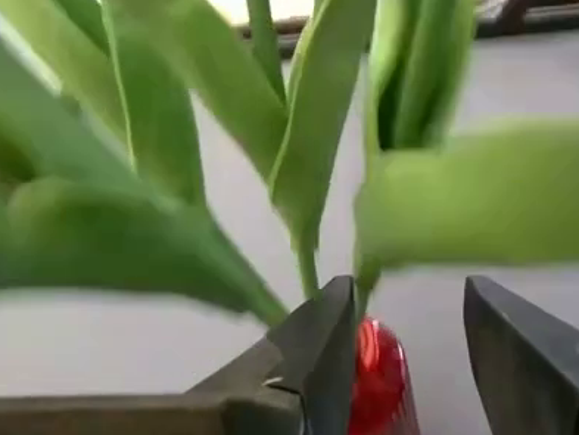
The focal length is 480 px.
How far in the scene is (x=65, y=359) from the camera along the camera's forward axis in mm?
360

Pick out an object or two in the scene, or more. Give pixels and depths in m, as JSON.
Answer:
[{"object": "vase", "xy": [376, 378], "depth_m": 0.165}]

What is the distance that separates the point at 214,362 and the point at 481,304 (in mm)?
265

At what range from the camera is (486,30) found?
1.656 feet

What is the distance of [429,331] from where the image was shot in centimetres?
29.5

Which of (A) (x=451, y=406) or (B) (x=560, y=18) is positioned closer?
(A) (x=451, y=406)

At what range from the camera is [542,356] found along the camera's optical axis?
0.063 metres

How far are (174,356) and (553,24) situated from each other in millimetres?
499

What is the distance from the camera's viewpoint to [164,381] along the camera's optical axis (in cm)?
32.5

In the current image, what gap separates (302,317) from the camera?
8.4 cm

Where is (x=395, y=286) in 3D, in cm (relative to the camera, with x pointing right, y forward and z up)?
(7.4, 32.5, -4.8)

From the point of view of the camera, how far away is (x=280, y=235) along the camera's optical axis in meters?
0.387

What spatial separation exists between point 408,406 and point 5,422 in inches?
6.42

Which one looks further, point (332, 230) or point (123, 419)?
point (332, 230)

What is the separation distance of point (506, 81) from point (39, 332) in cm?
46.0

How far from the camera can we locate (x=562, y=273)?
29.4 centimetres

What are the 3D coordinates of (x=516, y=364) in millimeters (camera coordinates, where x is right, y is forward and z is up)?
(36, 71, -24)

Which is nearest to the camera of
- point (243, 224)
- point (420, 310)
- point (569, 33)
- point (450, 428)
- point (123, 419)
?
point (123, 419)
